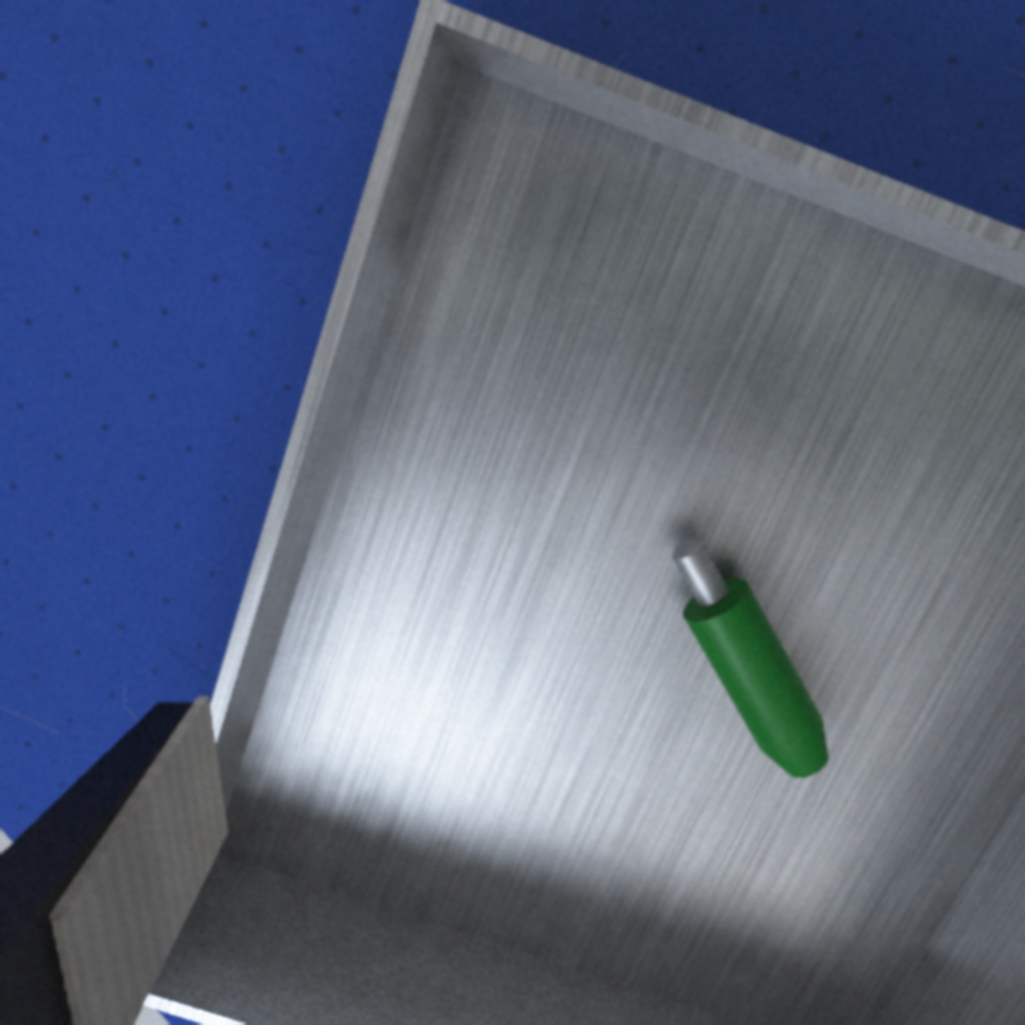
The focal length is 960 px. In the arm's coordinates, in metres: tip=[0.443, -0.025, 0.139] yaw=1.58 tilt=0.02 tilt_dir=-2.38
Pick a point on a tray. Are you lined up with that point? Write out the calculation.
Tray: pixel (529, 593)
Spot straight below the gripper: (606, 562)
Offset right in the picture ≈ -0.013 m
Offset up in the picture ≈ -0.006 m
Picture right, in the arm's axes = (cos(yaw), sin(yaw)) = (cos(1.58), sin(1.58)) = (-0.009, 1.000)
Picture up, in the arm's axes = (-sin(yaw), cos(yaw)) = (-1.000, -0.009)
Move = offset right · picture right + offset up · picture up = -0.013 · (-0.009, 1.000) + (-0.006) · (-1.000, -0.009) = (0.006, -0.013) m
Target = tip + move = (0.443, -0.025) + (0.006, -0.013) = (0.449, -0.038) m
Length of the move = √(0.006² + (-0.013)²) = 0.014 m
Lined up (within 0.02 m)? 0.014 < 0.02, so yes
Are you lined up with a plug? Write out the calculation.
Plug: pixel (753, 665)
Spot straight below the gripper: (606, 562)
Offset right in the picture ≈ 0.024 m
Offset up in the picture ≈ -0.014 m
Picture right, in the arm's axes = (cos(yaw), sin(yaw)) = (cos(1.58), sin(1.58)) = (-0.009, 1.000)
Picture up, in the arm's axes = (-sin(yaw), cos(yaw)) = (-1.000, -0.009)
Move = offset right · picture right + offset up · picture up = 0.024 · (-0.009, 1.000) + (-0.014) · (-1.000, -0.009) = (0.014, 0.024) m
Target = tip + move = (0.443, -0.025) + (0.014, 0.024) = (0.457, -0.001) m
Length of the move = √(0.014² + 0.024²) = 0.028 m
Lined up (within 0.02 m)? 0.028 ≥ 0.02, so no
